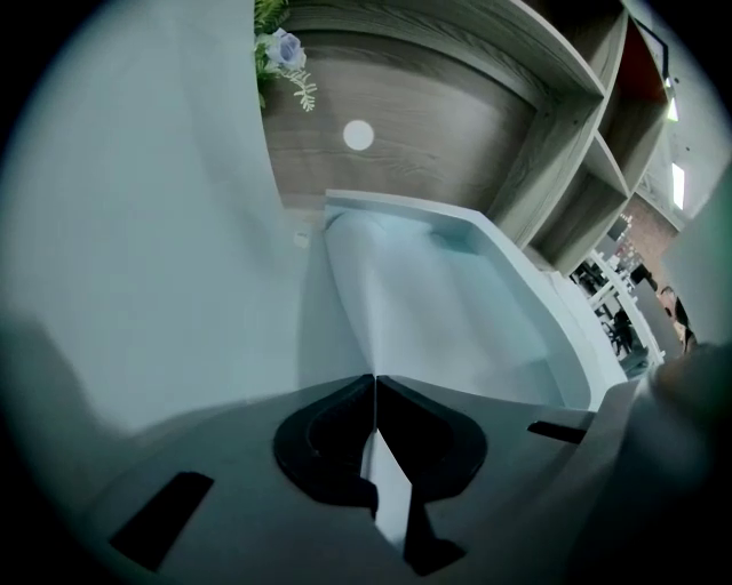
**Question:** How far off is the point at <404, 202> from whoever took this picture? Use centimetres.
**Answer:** Its depth is about 19.1 cm.

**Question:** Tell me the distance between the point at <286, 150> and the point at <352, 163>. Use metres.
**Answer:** They're about 0.118 m apart.

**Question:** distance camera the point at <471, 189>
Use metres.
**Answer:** It's about 0.293 m away.

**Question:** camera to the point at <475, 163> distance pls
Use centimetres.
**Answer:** About 25.3 cm from the camera.

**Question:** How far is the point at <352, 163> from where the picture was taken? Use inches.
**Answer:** It's roughly 10.2 in from the lens.

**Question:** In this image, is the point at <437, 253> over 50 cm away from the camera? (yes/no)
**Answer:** no

